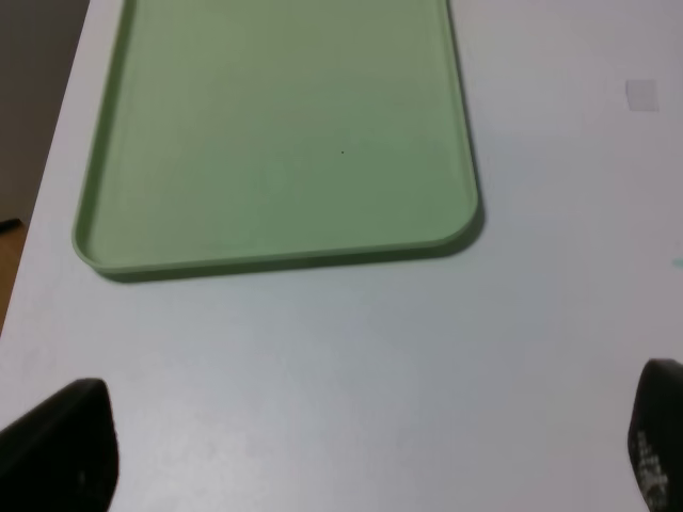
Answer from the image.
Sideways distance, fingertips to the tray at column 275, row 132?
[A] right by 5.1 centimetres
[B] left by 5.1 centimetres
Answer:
[B]
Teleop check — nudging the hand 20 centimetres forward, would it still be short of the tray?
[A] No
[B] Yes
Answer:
[B]
